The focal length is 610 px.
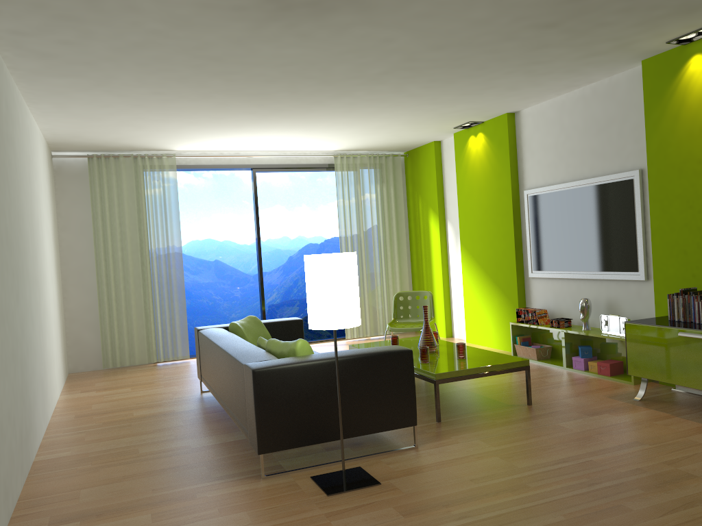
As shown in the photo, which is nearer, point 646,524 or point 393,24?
point 646,524

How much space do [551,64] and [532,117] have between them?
1.52 m

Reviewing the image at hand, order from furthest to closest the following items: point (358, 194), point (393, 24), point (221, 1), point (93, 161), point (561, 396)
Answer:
point (358, 194), point (93, 161), point (561, 396), point (393, 24), point (221, 1)

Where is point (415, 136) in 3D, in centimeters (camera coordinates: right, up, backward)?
(82, 160, -767)

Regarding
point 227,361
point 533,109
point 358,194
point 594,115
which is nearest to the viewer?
point 227,361

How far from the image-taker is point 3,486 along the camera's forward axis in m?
2.99

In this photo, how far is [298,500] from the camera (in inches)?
122

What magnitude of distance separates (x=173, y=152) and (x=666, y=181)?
5.59 metres

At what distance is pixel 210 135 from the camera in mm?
6807

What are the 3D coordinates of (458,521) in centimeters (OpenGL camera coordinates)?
(48, -117, -274)

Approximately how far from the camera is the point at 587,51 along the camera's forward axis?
4.57 metres

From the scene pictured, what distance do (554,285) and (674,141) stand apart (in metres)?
1.96

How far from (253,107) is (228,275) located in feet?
29.2

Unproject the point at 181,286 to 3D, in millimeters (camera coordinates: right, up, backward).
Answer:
(-2124, -296, -7610)

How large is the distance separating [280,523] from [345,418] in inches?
33.4

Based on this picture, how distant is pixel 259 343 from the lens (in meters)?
4.39

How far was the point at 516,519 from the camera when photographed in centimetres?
272

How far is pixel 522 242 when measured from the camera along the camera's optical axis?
6.66 metres

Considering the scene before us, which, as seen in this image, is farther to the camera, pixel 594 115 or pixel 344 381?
pixel 594 115

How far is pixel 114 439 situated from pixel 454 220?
502cm

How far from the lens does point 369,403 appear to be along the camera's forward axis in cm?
363

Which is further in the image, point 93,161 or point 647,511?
point 93,161

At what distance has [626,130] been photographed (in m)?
5.23
